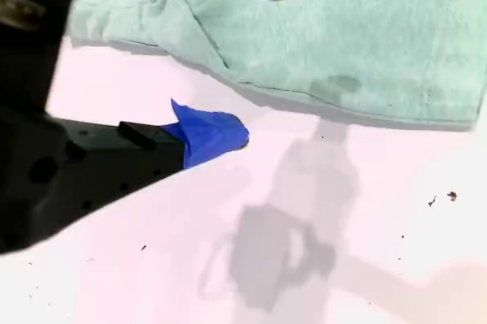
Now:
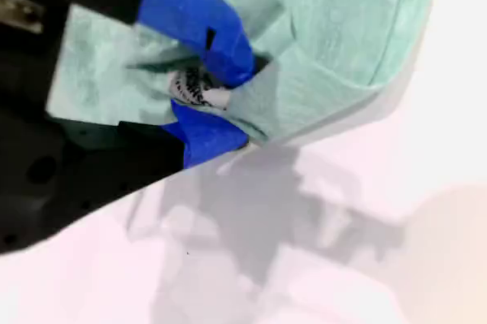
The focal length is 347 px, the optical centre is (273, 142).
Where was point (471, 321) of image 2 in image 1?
out of view
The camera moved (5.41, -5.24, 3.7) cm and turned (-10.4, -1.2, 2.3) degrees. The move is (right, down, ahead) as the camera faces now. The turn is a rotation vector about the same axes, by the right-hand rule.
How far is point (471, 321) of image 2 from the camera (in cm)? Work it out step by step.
Same point in image 1: out of view, so can't triangulate
Estimated depth ≈ 8.0 cm
